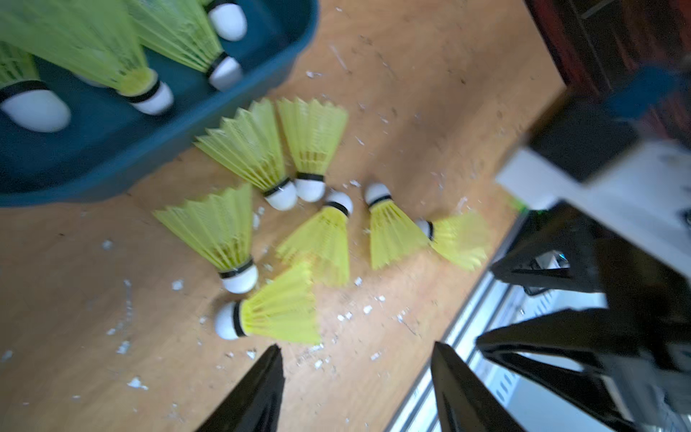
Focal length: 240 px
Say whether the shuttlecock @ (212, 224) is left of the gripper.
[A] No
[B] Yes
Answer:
[B] Yes
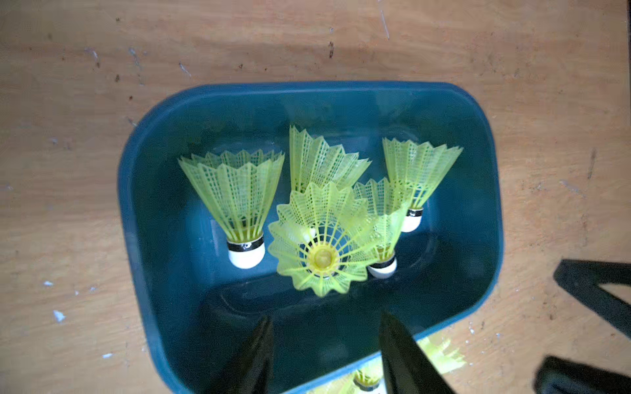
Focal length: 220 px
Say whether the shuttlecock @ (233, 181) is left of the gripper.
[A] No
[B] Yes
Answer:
[B] Yes
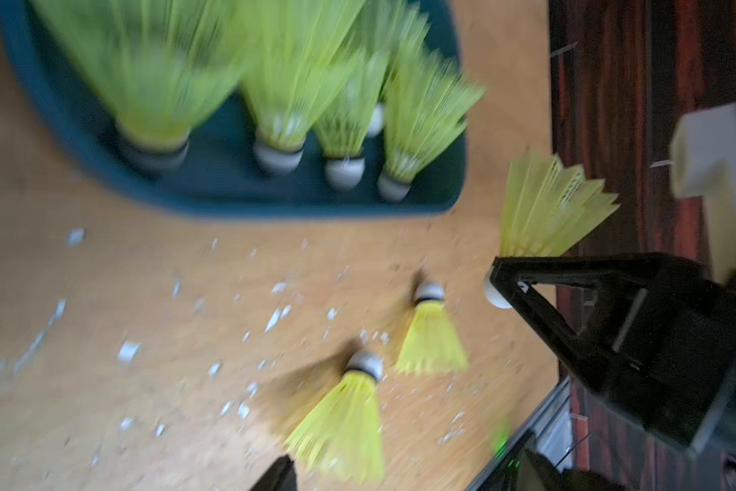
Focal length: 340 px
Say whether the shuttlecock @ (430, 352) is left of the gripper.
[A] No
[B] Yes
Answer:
[A] No
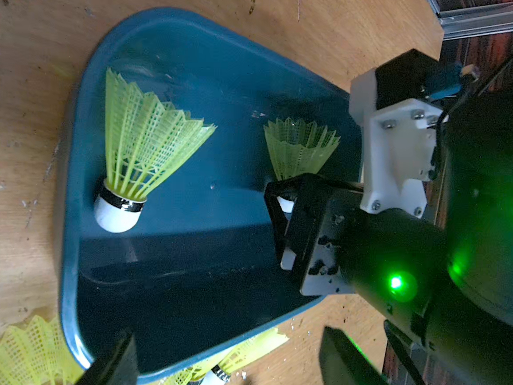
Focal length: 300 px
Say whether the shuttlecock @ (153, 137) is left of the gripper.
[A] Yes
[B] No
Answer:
[A] Yes
